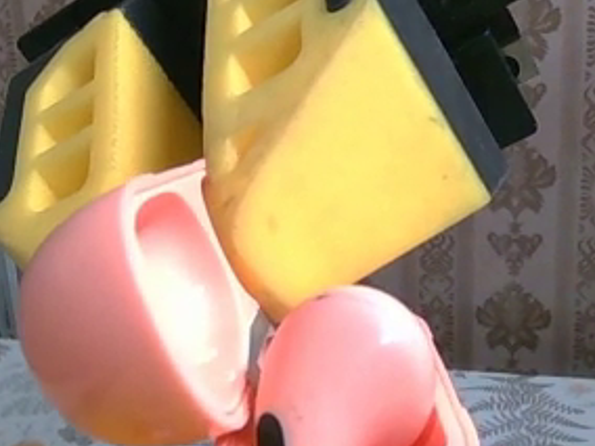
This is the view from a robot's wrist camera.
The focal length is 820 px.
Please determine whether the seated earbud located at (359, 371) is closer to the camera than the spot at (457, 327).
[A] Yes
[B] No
[A]
